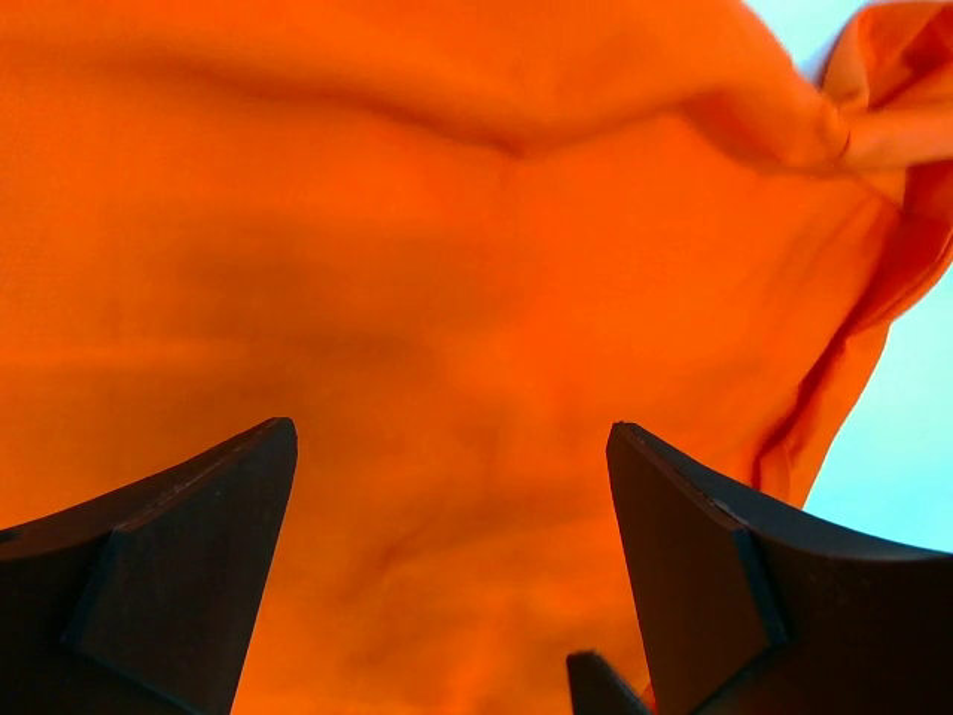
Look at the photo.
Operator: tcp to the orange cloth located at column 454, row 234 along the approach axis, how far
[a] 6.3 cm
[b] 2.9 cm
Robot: a
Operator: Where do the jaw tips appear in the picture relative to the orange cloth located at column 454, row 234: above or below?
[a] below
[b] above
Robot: a
